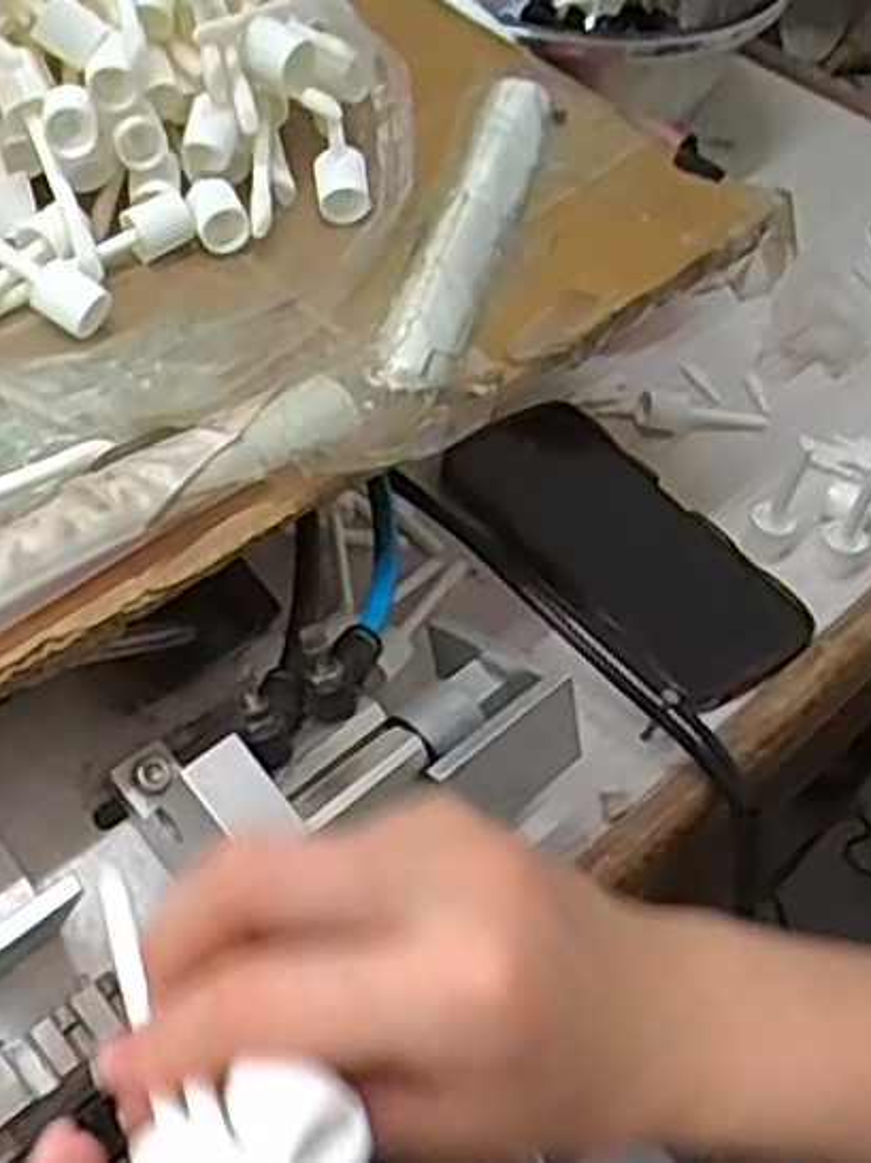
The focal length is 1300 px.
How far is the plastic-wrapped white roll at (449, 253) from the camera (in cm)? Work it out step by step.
Opposite edges: (532, 80), (400, 394)
Real size ≈ 12.0 cm
Size in pixels = sqrt((532 - 400)^2 + (394 - 80)^2) = 341 px
Distance = focal length * real size / size in pixels = 1300 * 12.0 / 341 = 45.7 cm
